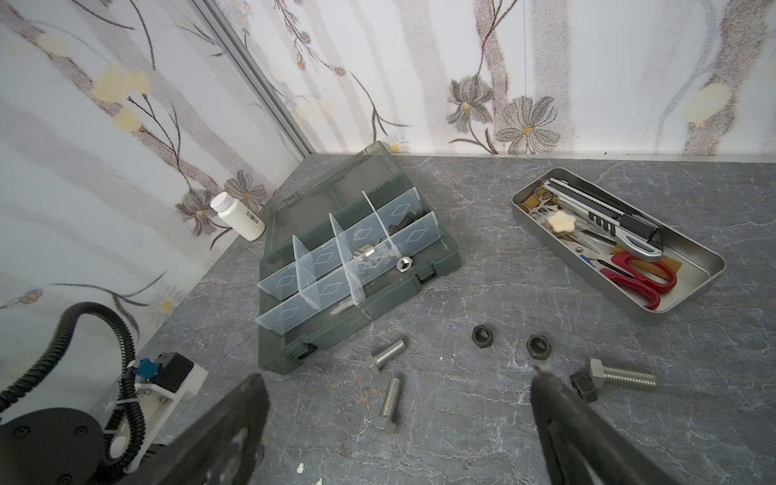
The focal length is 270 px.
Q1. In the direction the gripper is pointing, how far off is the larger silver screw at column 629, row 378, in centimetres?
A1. Still 9.7cm.

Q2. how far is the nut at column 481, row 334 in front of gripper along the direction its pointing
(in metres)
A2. That'd be 0.172m.

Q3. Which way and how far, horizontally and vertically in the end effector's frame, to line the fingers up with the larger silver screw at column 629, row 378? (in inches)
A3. The gripper should go 8.0in to the right and 5.0in down.

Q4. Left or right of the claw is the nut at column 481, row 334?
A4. From what I can see, right.

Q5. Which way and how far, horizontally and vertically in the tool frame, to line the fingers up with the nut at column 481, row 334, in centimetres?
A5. To center the nut at column 481, row 334 on the tool axis, the gripper moves 9.9cm to the right and 15.4cm down.

